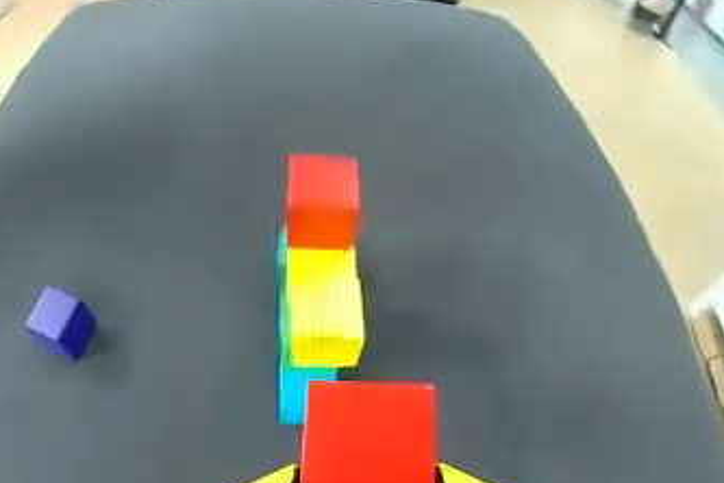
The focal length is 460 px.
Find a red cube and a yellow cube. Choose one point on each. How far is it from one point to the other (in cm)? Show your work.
Red cube: at (372, 429), depth ≈ 9.8 cm
Yellow cube: at (322, 296), depth ≈ 19.2 cm
Difference across the image ≈ 3.8 cm
Depth difference = 19.2 - 9.8 = 9.4 cm
Straight-line distance = sqrt(difference across the image^2 + depth difference^2) = sqrt(3.8^2 + 9.4^2) = 10.1 cm
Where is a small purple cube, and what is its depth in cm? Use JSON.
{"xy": [61, 320], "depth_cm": 22.0}
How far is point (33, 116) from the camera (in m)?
0.34
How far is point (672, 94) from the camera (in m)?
2.56
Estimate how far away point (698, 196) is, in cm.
190.7
